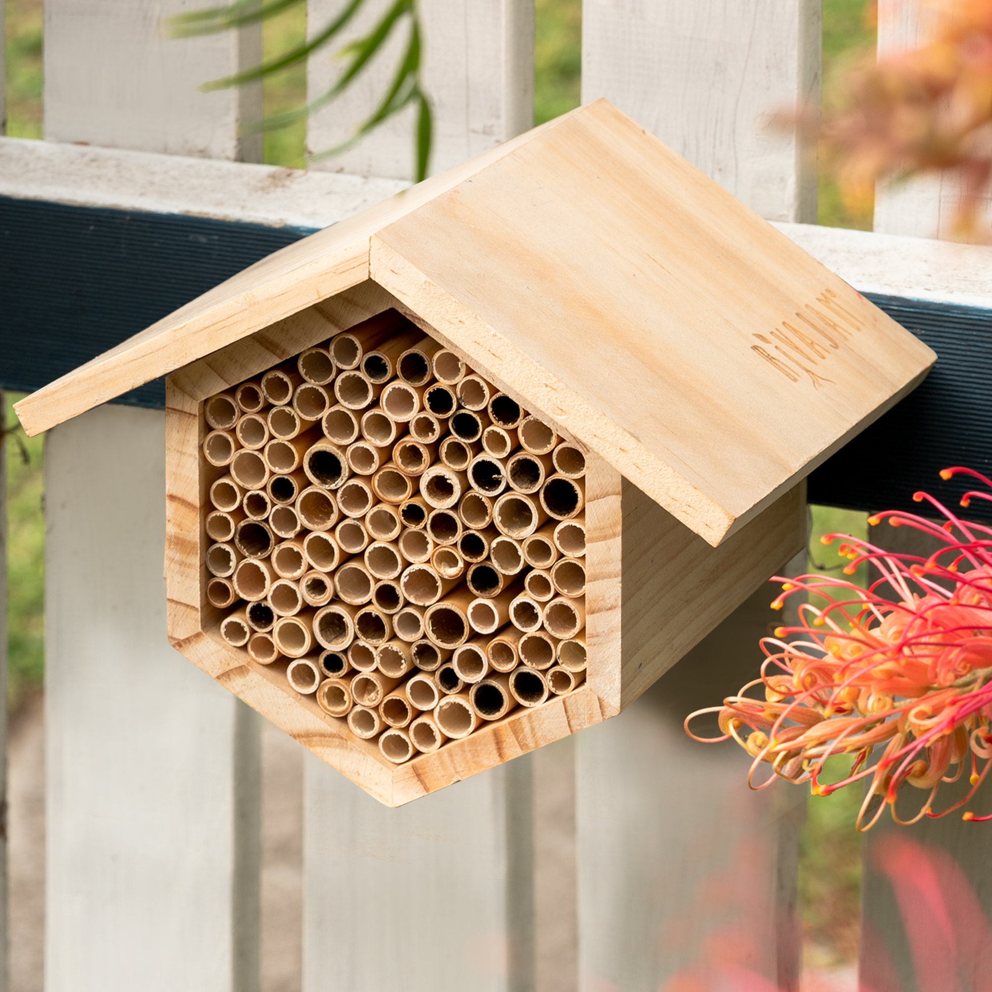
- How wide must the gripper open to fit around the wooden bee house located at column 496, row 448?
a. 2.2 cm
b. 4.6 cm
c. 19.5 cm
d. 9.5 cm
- c
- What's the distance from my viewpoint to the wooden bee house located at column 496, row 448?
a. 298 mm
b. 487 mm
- b
